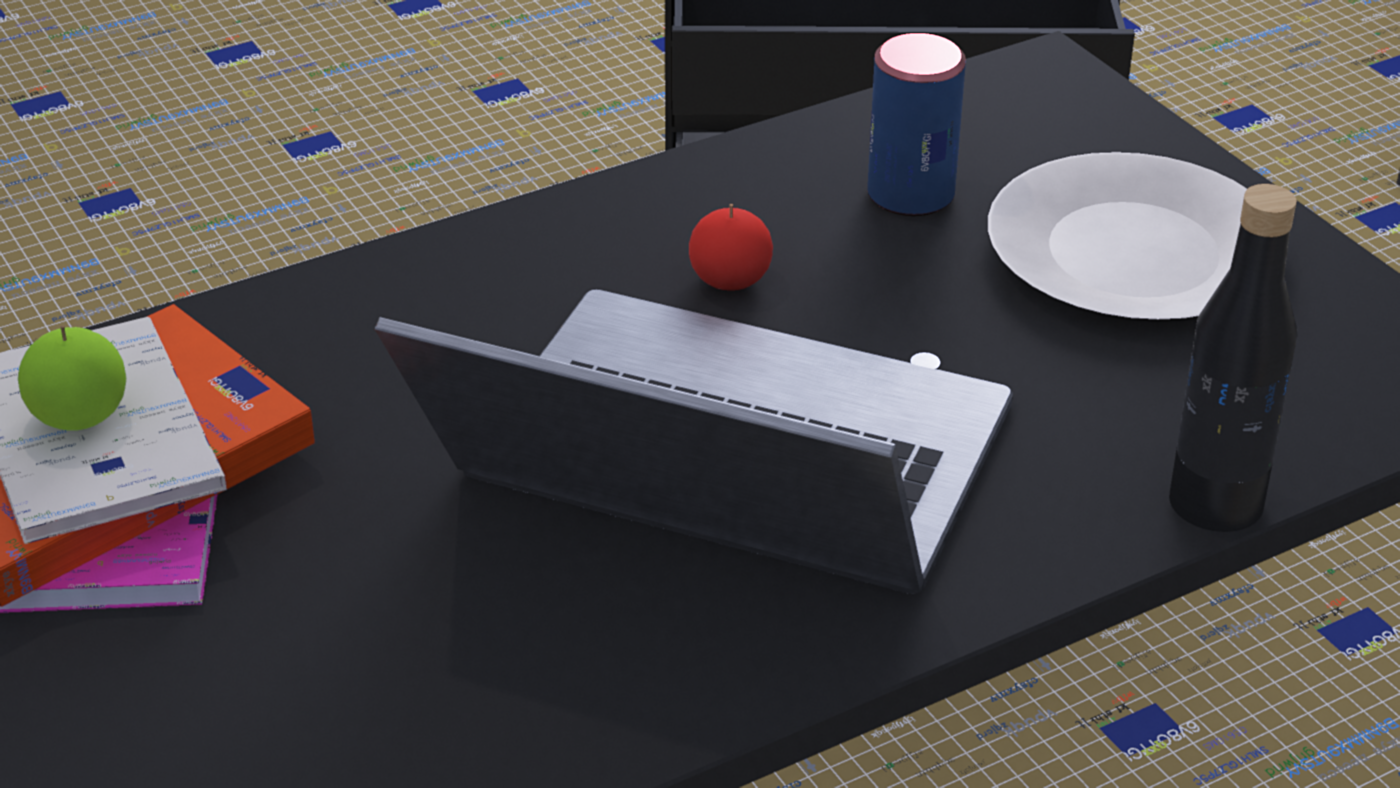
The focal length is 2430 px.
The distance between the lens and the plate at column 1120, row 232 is 1.8 meters.
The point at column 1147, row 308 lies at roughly 1.7 meters from the camera.
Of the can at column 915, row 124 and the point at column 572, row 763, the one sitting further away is the can at column 915, row 124.
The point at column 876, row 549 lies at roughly 1.4 meters from the camera.
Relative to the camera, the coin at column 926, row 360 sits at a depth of 1.7 meters.
